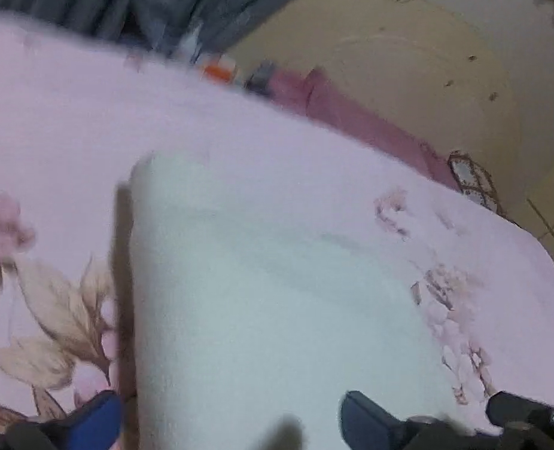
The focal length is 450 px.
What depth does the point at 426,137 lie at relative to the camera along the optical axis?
193.1 centimetres

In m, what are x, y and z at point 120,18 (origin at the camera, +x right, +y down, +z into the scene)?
(-0.457, -0.653, 1.205)

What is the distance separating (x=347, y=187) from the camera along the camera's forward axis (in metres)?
0.434

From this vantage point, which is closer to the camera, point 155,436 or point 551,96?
point 155,436

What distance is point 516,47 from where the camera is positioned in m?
1.685

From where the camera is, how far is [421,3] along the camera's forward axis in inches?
57.81

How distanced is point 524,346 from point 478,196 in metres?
1.660

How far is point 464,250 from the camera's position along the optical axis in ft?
1.748

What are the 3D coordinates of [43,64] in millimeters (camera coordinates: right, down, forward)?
(-167, -126, 283)

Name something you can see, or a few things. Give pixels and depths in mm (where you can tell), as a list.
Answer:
- white folded garment [264, 319]
- cream headboard [393, 61]: 1620 mm

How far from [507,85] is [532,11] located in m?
0.399

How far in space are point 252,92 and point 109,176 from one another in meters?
1.295

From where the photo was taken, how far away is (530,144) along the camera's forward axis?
2126 millimetres

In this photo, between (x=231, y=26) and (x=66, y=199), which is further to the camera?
(x=231, y=26)

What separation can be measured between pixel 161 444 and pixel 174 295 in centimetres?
5.3

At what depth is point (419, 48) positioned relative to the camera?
1.601 meters

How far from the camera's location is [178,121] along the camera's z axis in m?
0.331

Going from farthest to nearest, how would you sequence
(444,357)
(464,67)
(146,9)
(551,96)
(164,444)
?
1. (551,96)
2. (464,67)
3. (146,9)
4. (444,357)
5. (164,444)
